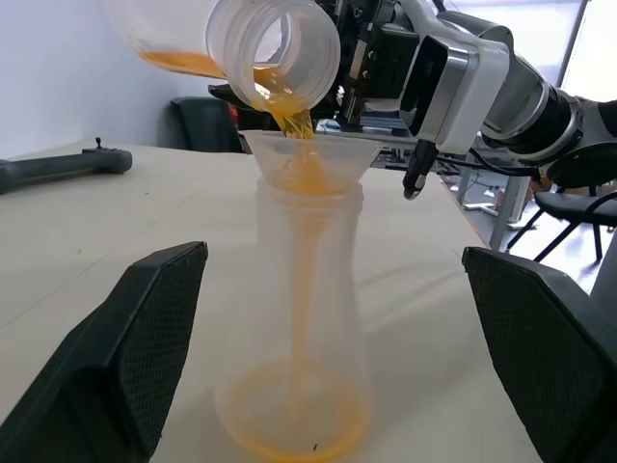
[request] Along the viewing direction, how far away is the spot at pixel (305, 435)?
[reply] about 19.6 centimetres
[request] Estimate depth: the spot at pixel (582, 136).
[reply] about 30.1 centimetres
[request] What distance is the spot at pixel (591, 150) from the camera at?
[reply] about 30.2 centimetres
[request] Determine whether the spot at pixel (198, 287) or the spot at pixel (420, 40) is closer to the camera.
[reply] the spot at pixel (198, 287)
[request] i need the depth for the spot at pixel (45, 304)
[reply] about 28.5 centimetres
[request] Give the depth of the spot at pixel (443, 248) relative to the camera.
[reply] about 44.5 centimetres
